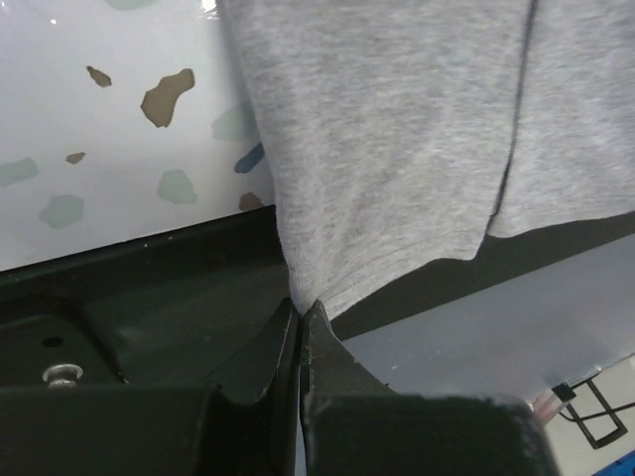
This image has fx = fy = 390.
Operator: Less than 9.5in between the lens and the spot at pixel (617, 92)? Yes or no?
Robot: yes
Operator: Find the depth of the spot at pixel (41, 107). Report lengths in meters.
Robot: 0.099
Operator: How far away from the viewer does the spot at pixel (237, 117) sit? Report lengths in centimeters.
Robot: 12.2
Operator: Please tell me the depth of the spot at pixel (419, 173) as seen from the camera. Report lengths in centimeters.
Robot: 15.9
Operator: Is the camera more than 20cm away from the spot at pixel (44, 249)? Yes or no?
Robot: no
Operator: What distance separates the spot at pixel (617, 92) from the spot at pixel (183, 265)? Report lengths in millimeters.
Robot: 198
